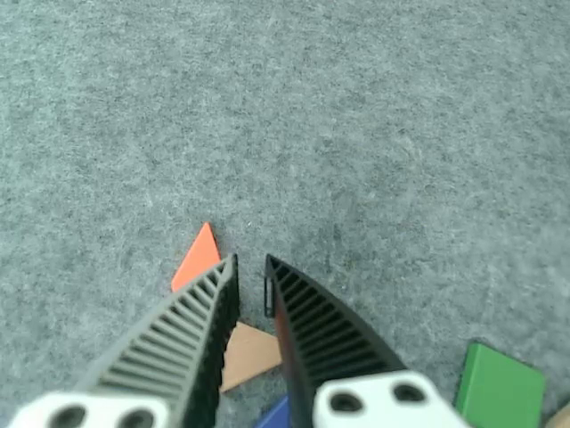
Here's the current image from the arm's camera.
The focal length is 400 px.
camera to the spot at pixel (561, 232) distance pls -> Around 0.231 meters.
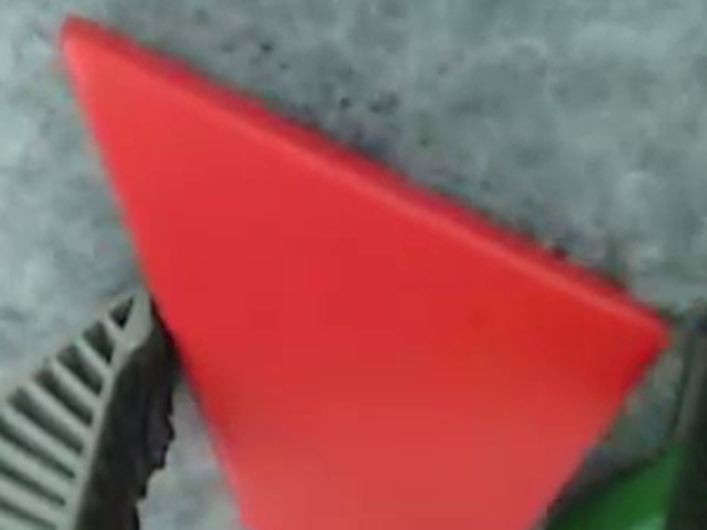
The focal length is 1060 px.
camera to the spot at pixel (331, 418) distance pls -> Around 0.116 meters.
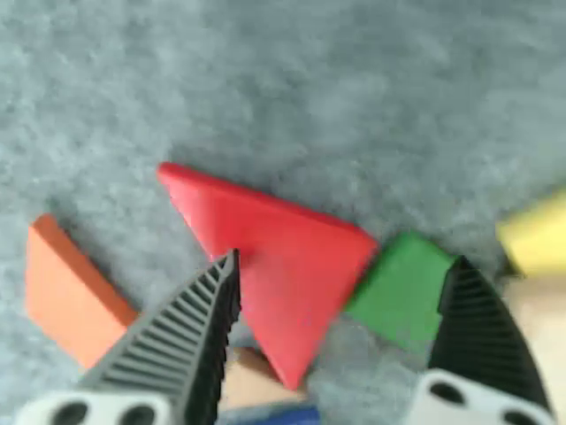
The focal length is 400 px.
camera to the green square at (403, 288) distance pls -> Around 0.130 meters.
